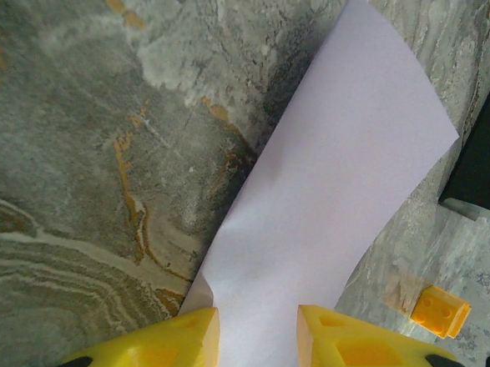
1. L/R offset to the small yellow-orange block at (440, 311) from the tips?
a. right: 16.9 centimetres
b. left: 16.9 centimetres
a.
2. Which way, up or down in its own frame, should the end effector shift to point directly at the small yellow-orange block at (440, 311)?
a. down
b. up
a.
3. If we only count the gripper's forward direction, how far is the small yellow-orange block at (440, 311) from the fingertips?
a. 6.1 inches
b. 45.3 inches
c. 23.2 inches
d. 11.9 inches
a.
